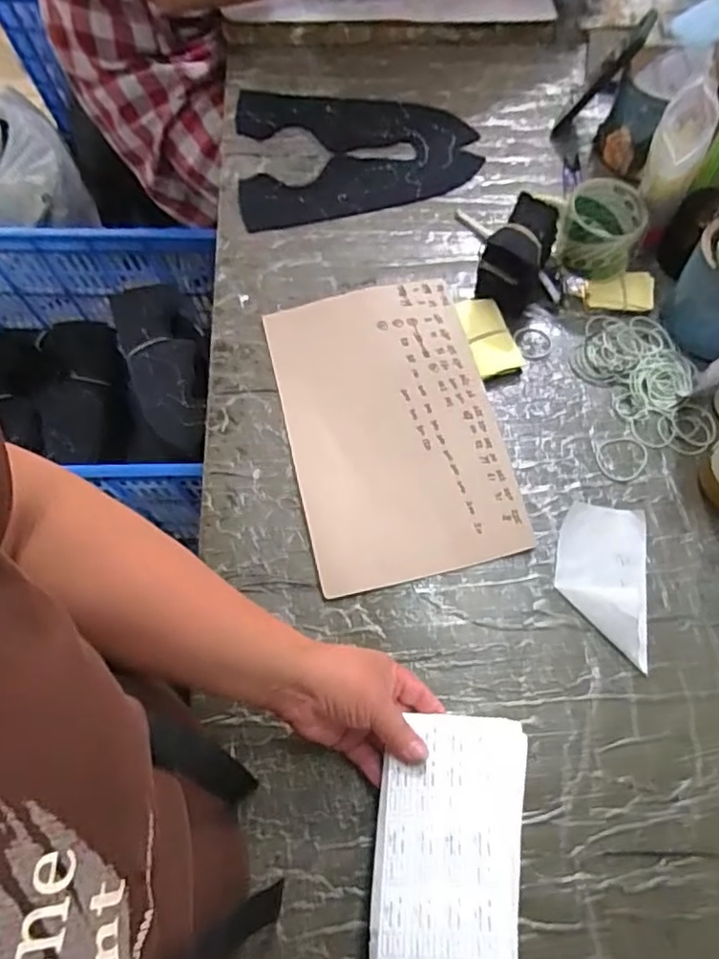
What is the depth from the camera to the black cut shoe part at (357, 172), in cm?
74.5
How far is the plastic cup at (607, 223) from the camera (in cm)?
67.7
